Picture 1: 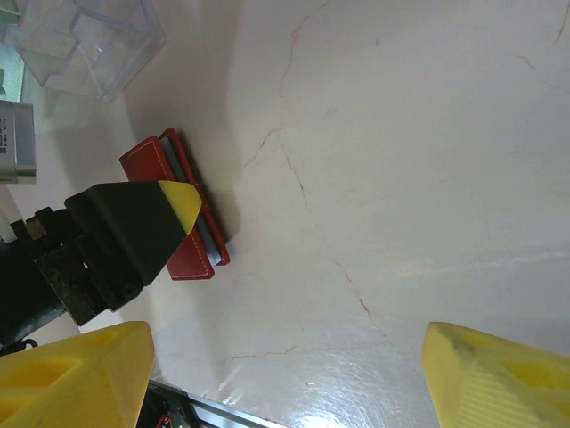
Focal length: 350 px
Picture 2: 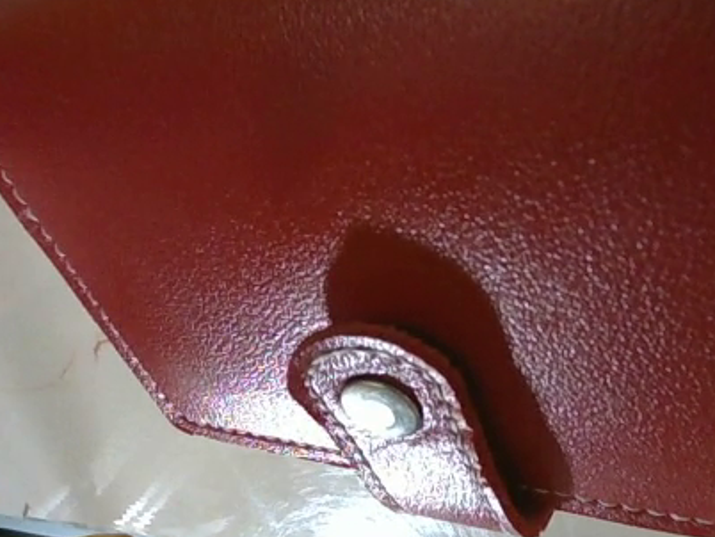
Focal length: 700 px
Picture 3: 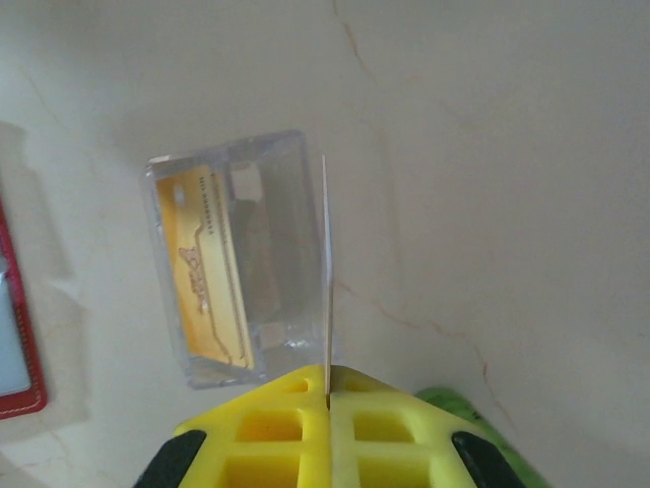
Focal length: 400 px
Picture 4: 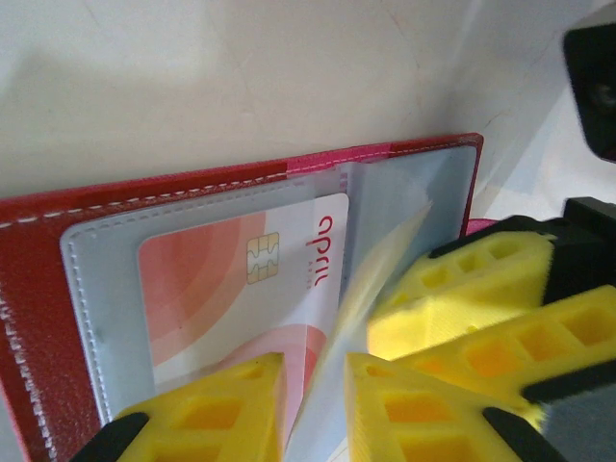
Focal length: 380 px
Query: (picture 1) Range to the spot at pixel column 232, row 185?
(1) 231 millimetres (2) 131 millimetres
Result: (1)
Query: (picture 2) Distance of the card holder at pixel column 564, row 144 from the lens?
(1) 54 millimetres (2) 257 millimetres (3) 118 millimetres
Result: (1)
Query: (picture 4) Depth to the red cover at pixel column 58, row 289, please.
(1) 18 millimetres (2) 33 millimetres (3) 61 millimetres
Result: (3)
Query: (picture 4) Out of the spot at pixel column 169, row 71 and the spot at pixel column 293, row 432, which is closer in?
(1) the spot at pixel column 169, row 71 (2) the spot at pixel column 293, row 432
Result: (1)
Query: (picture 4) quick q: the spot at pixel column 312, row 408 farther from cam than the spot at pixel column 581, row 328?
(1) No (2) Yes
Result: (2)
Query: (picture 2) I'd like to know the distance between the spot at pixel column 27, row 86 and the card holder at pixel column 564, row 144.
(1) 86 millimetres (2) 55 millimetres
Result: (2)
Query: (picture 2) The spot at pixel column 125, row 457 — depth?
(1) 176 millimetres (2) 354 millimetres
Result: (1)
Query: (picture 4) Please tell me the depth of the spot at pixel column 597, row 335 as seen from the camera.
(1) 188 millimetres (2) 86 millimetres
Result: (2)
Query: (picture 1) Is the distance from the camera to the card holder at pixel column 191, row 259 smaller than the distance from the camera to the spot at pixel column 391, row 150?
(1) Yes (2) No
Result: (2)
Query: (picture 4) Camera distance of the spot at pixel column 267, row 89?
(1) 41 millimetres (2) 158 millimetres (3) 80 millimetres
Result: (3)
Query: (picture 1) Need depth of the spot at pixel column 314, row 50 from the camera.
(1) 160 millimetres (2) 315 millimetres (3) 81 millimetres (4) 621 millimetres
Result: (1)
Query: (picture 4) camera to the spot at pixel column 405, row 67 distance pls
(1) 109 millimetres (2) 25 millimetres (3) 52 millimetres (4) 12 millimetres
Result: (1)
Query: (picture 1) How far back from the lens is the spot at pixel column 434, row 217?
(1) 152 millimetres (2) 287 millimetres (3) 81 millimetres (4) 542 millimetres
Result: (1)
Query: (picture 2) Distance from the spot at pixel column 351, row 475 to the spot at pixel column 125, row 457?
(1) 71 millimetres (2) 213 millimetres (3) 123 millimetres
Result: (1)
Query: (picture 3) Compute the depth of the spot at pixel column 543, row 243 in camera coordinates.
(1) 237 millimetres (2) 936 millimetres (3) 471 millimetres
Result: (1)
